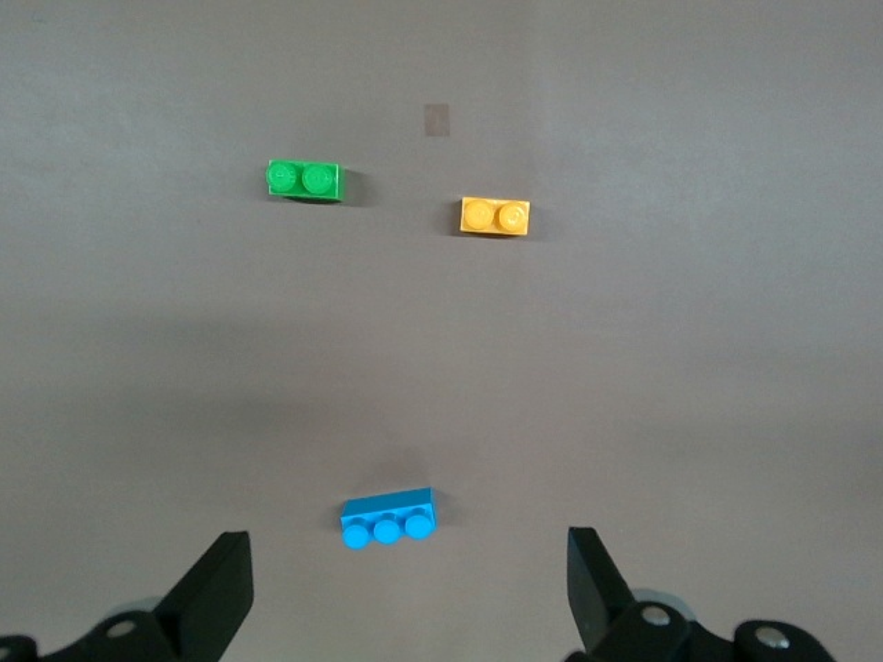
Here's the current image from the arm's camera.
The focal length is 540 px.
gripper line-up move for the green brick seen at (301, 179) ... Left 0.12 m and up 0.18 m
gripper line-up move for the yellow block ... Right 0.04 m and up 0.15 m
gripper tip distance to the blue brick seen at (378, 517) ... 0.41 m
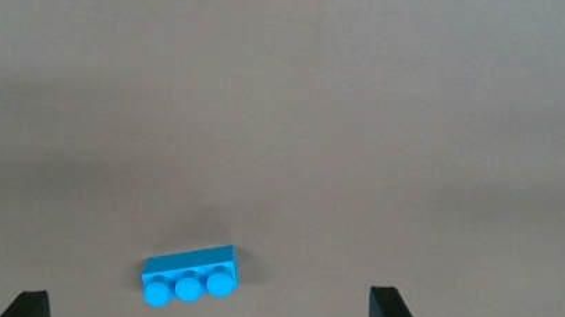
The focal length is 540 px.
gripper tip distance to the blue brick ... 0.40 m
